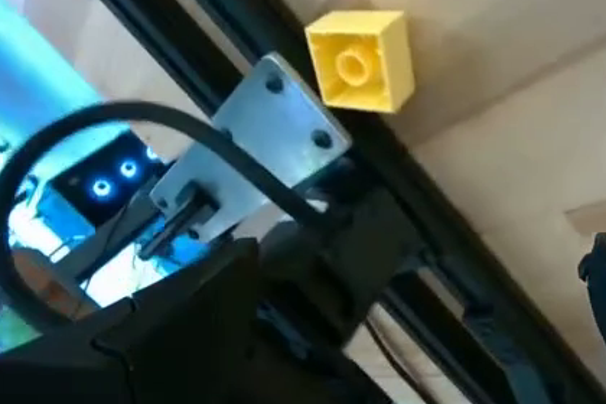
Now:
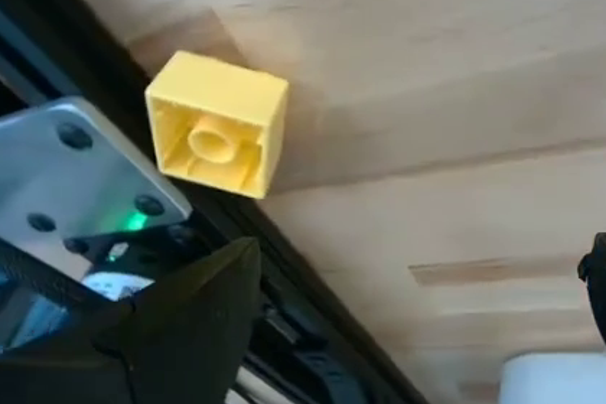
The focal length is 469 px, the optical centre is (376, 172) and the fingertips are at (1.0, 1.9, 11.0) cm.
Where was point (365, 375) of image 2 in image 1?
[539, 356]
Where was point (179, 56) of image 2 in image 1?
[332, 13]
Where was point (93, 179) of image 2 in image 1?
[286, 120]
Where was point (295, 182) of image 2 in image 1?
[433, 126]
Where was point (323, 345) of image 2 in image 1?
[490, 311]
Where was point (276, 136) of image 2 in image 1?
[402, 63]
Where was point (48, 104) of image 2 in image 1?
[258, 61]
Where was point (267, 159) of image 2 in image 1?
[390, 71]
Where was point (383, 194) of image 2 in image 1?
[511, 118]
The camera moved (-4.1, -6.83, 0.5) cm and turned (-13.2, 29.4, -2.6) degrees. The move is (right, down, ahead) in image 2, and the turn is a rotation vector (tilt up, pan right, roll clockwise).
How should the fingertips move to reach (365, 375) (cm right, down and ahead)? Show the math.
In image 1: (539, 356)
Lens distortion: small
Corrected for the turn = (539, 356) rotated by (13.2, -29.4, 2.6) degrees = (283, 235)
Disparity in y = 235 - 375 = -140 px
Pixels from centre = 235 - 172 = 63 px
Depth = (focal length · move down - pixels from centre · move ahead) / disparity = (469 · (-6.83) - 63 · 0.5) / (-140) = (-3203.27 - 31.5) / (-140) = -3234.77 / (-140) = 23.1 cm
Right of the camera = (x - centre x) · depth / focal length = (365 - 376) · 23.1 / 469 = -0.5 cm
Down from the camera = (y - centre y) · depth / focal length = (375 - 172) · 23.1 / 469 = 10.0 cm
Offset = (right, down, depth) - fingertips = (-0.5, 10.0, 23.1) - (1.0, 1.9, 11.0) = (-1.5, 8.1, 12.1) cm
Would closing now pinch that exact spot? no
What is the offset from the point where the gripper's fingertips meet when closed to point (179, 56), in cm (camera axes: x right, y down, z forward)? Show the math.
In image 1: (332, 13)
Lens distortion: small
Corrected for the turn = (332, 13) rotated by (13.2, -29.4, 2.6) degrees = (36, -187)
Disparity in y = -187 - 56 = -243 px
Pixels from centre = -187 - 172 = -359 px
Depth = (focal length · move down - pixels from centre · move ahead) / disparity = (469 · (-6.83) - (-359) · 0.5) / (-243) = (-3203.27 - (-179.5)) / (-243) = -3023.77 / (-243) = 12.4 cm
Right of the camera = (x - centre x) · depth / focal length = (179 - 376) · 12.4 / 469 = -5.2 cm
Down from the camera = (y - centre y) · depth / focal length = (56 - 172) · 12.4 / 469 = -3.1 cm
Offset = (right, down, depth) - fingertips = (-5.2, -3.1, 12.4) - (1.0, 1.9, 11.0) = (-6.2, -5.0, 1.4) cm
Would closing now pinch that exact spot? no
